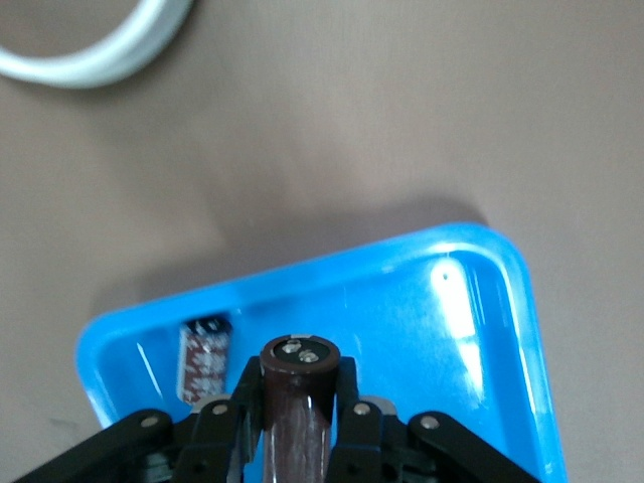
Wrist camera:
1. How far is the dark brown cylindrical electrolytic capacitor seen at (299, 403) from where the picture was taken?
roughly 14.0 cm
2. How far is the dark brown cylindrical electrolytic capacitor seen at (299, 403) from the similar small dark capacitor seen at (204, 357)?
roughly 10.2 cm
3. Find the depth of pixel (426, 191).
roughly 22.1 cm
